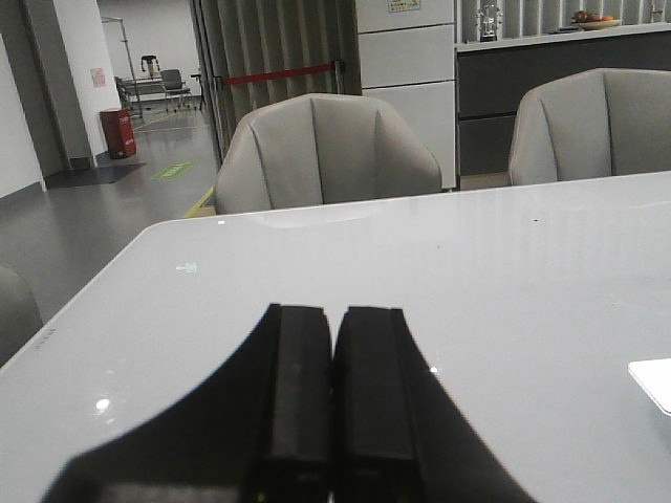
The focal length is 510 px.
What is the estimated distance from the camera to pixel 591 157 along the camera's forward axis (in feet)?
3.488

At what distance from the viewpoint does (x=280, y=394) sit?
3.31 inches

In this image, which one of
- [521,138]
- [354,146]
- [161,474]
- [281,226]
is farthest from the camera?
[354,146]

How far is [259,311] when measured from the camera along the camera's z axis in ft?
1.835

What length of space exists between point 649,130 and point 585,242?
558 mm

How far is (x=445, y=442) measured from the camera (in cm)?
7.3

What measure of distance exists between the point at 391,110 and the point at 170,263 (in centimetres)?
65.6

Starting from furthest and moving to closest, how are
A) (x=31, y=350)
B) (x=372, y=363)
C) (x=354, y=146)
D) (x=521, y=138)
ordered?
(x=354, y=146) → (x=521, y=138) → (x=31, y=350) → (x=372, y=363)

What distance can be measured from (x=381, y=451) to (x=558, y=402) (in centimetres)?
36.0

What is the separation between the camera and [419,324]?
503 mm

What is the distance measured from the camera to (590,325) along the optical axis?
47.2cm

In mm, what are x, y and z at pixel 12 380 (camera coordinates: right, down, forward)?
(-301, 142, 481)

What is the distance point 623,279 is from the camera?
1.797 feet

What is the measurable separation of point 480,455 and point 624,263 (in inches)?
23.41

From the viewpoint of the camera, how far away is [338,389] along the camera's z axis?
0.087 meters

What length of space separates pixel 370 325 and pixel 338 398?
21mm

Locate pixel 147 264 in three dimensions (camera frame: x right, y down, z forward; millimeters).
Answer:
(-264, 51, 722)

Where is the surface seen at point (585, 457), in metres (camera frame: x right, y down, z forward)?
(0.159, 0.146, 0.330)

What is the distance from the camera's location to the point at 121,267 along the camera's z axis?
72.1cm

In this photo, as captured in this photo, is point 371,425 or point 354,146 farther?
point 354,146

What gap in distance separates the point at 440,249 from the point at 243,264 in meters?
0.263

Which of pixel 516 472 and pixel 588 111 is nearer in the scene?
pixel 516 472
